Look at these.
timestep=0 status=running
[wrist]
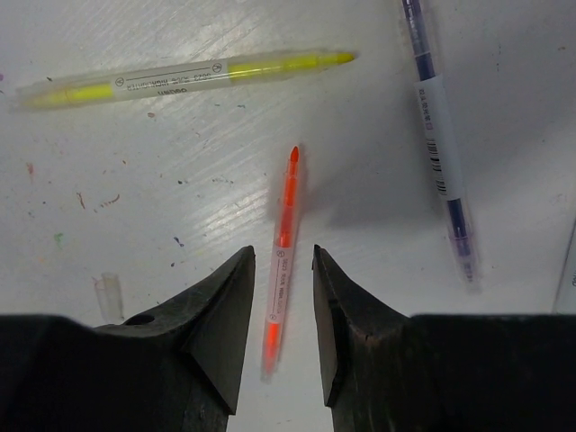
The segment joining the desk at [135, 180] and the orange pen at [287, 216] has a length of 2.9 inches.
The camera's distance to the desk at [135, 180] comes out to 6.5 inches.
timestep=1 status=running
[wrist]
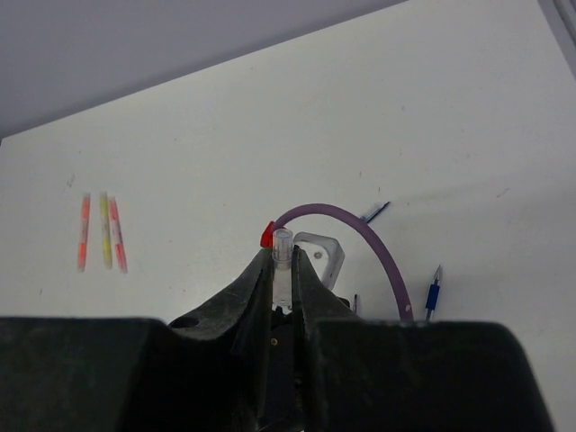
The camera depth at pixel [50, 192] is 27.9 inches.
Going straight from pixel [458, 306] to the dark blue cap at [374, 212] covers 6.1 inches.
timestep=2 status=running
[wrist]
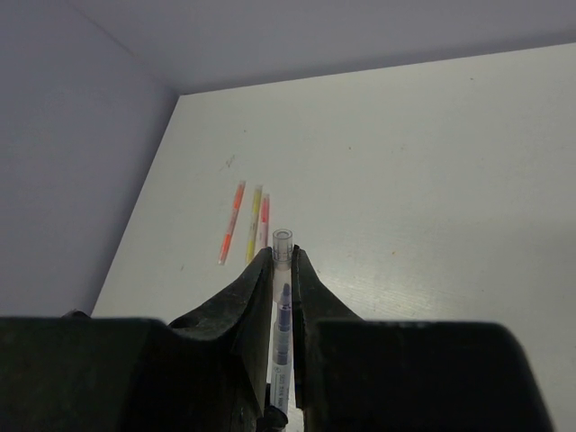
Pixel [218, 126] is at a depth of 28.9 inches.
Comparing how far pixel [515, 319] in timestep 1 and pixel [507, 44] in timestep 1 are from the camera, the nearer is pixel [515, 319] in timestep 1.
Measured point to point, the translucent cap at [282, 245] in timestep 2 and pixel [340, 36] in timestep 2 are 19.9 inches apart.
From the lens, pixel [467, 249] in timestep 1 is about 16.7 inches away.
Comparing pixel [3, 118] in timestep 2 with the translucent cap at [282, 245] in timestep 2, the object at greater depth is pixel [3, 118] in timestep 2.
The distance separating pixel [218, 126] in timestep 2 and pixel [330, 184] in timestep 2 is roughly 12.6 inches.
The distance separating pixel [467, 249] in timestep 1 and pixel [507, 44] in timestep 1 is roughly 12.0 inches.
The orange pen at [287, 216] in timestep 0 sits 6.4 inches from the camera.
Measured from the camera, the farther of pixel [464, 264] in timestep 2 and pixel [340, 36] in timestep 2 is pixel [340, 36] in timestep 2.
